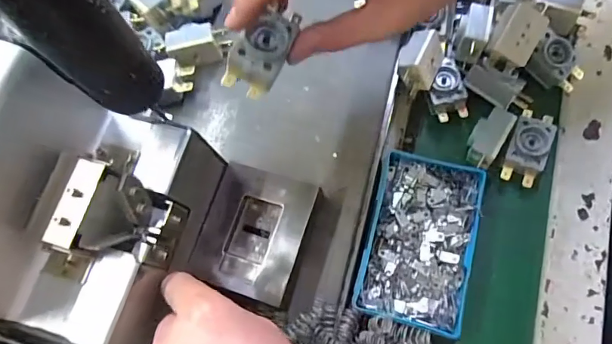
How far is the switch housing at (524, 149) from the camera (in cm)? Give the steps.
Edges: (547, 115), (522, 186)
Actual size ~ 5.5 cm
Size in pixels = sqrt((547 - 522)**2 + (186 - 115)**2) = 75 px
Focal length ~ 440 px
Depth = focal length * actual size / size in pixels = 440 * 5.5 / 75 = 32.3 cm
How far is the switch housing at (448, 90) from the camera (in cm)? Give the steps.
Edges: (446, 57), (448, 121)
Actual size ~ 5.0 cm
Size in pixels = sqrt((448 - 446)**2 + (121 - 57)**2) = 64 px
Depth = focal length * actual size / size in pixels = 440 * 5.0 / 64 = 34.4 cm
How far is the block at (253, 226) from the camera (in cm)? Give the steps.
Edges: (271, 173), (232, 292)
Actual size ~ 8.3 cm
Size in pixels = sqrt((271 - 232)**2 + (292 - 173)**2) = 125 px
Depth = focal length * actual size / size in pixels = 440 * 8.3 / 125 = 29.2 cm
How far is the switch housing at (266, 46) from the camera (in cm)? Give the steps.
Edges: (294, 12), (254, 98)
Actual size ~ 5.1 cm
Size in pixels = sqrt((294 - 254)**2 + (98 - 12)**2) = 95 px
Depth = focal length * actual size / size in pixels = 440 * 5.1 / 95 = 23.6 cm
